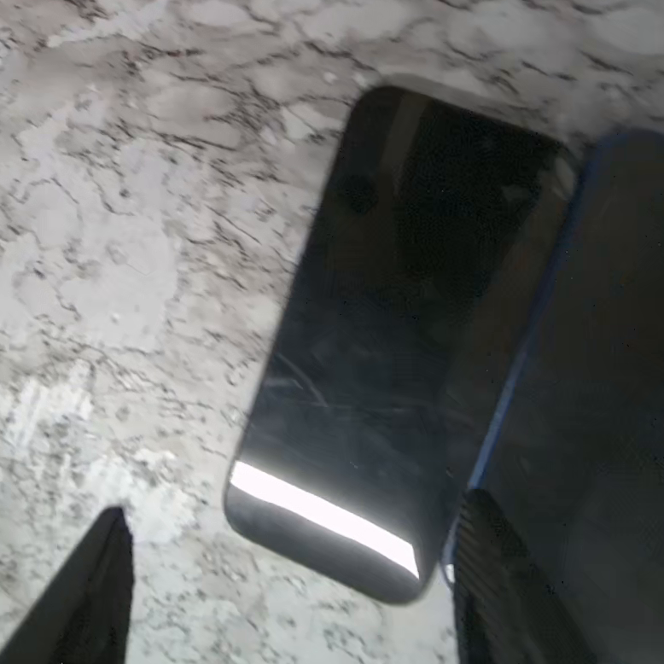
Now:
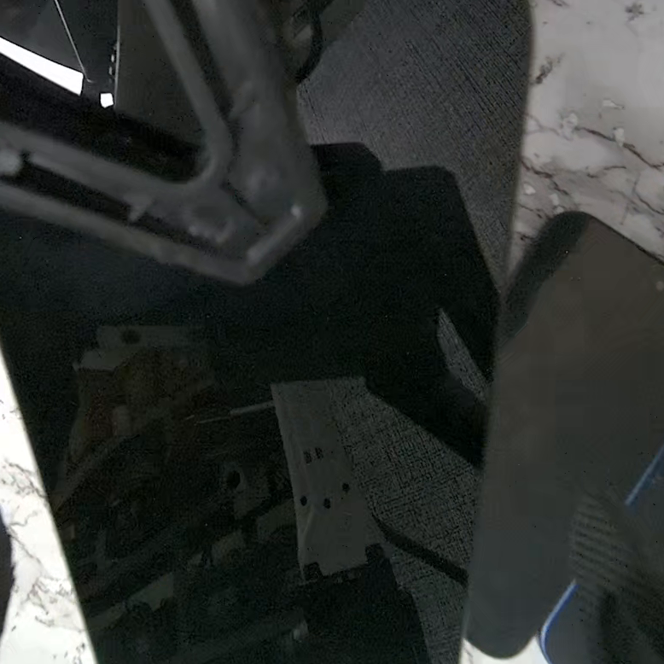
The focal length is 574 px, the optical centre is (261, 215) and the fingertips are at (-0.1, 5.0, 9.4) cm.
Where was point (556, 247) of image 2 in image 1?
[370, 137]
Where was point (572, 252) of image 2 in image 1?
[389, 136]
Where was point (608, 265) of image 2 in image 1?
[428, 139]
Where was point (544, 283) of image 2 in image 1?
[366, 183]
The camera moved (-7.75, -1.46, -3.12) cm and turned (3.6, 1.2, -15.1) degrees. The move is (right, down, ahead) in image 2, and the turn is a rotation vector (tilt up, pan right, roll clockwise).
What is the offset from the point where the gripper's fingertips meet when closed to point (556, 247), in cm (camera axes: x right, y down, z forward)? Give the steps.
Match in image 1: (370, 137)
Lens distortion: small
Without the rotation = (370, 137) rotated by (-3.6, -1.2, 15.1) degrees = (369, 202)
Shift in x = 369 - 556 = -187 px
Pixels from centre = 369 - 261 = 108 px
Depth = (focal length * move right - pixels from centre * move ahead) / shift = (574 * (-7.75) - 108 * (-3.12)) / (-187) = (-4448.5 - (-336.96)) / (-187) = -4111.54 / (-187) = 22.0 cm
Right of the camera = (x - centre x) * depth / focal length = (556 - 261) * 22.0 / 574 = 11.3 cm
Down from the camera = (y - centre y) * depth / focal length = (247 - 215) * 22.0 / 574 = 1.2 cm
Offset = (right, down, depth) - fingertips = (11.3, 1.2, 22.0) - (-0.1, 5.0, 9.4) = (11.4, -3.8, 12.6) cm
Would the fingertips close on that exact spot? no
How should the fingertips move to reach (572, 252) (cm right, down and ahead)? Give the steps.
Match in image 1: (389, 136)
Lens distortion: small
Without the rotation = (389, 136) rotated by (-3.6, -1.2, 15.1) degrees = (387, 206)
Shift in x = 387 - 572 = -185 px
Pixels from centre = 387 - 261 = 126 px
Depth = (focal length * move right - pixels from centre * move ahead) / shift = (574 * (-7.75) - 126 * (-3.12)) / (-185) = (-4448.5 - (-393.12)) / (-185) = -4055.38 / (-185) = 21.9 cm
Right of the camera = (x - centre x) * depth / focal length = (572 - 261) * 21.9 / 574 = 11.9 cm
Down from the camera = (y - centre y) * depth / focal length = (252 - 215) * 21.9 / 574 = 1.4 cm
Offset = (right, down, depth) - fingertips = (11.9, 1.4, 21.9) - (-0.1, 5.0, 9.4) = (12.0, -3.6, 12.5) cm
Would the fingertips close on that exact spot? no
